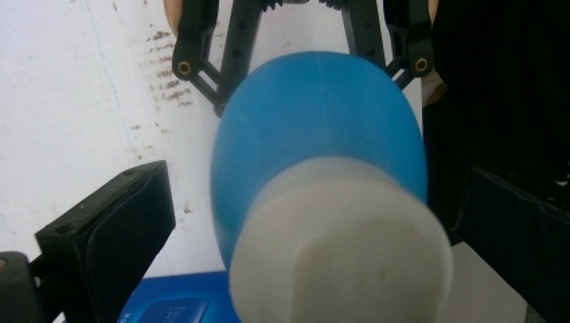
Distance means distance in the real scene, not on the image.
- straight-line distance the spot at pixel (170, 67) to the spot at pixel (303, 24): 13 centimetres
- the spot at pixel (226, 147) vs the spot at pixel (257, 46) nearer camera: The spot at pixel (226, 147)
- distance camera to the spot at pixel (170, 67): 28 centimetres
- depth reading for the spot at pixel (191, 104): 29 centimetres
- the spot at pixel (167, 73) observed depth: 28 centimetres
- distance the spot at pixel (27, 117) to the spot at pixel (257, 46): 25 centimetres
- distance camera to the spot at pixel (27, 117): 30 centimetres
